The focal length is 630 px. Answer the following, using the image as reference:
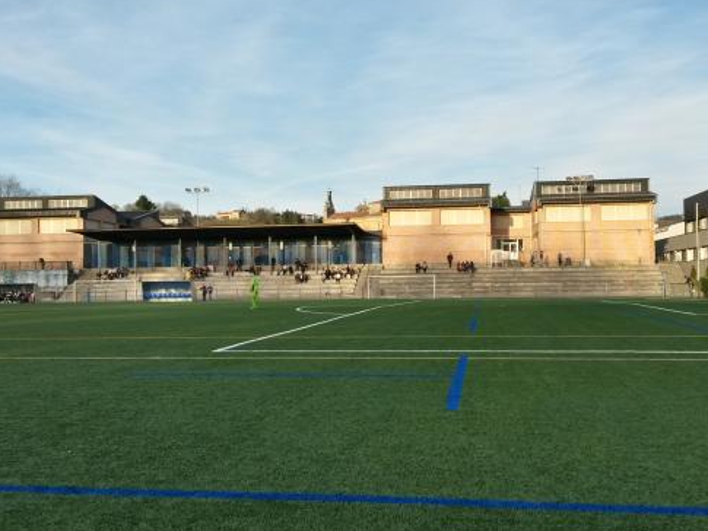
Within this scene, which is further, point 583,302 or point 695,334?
point 583,302

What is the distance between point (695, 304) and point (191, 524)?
94.8 feet

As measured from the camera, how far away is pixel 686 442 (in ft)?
15.8

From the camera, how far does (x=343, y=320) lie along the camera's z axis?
1959 centimetres

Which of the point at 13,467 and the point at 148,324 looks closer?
the point at 13,467

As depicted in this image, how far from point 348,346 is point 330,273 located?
1653 inches

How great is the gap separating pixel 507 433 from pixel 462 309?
2016cm

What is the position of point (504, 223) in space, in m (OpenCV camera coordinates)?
(15.73, -4.34, 65.06)

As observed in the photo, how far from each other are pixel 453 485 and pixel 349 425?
5.83ft

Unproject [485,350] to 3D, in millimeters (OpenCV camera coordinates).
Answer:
(2293, 1490, 10849)

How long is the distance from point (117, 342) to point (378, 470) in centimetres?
1048

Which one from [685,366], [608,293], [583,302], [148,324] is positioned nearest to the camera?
[685,366]

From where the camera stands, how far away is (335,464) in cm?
448

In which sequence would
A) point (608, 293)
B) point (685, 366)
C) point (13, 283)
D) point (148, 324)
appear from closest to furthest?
point (685, 366) → point (148, 324) → point (608, 293) → point (13, 283)

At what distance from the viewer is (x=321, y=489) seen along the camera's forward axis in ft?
13.0

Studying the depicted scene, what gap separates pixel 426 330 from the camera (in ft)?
50.1

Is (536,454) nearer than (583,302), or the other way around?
(536,454)

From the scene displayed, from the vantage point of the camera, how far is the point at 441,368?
29.2 feet

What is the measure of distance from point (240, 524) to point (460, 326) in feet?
44.5

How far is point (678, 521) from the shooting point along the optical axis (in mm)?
3311

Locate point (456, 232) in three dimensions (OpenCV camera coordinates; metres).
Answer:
(10.04, -3.21, 61.31)

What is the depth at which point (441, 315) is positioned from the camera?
69.6 ft

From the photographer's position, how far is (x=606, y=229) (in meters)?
59.6
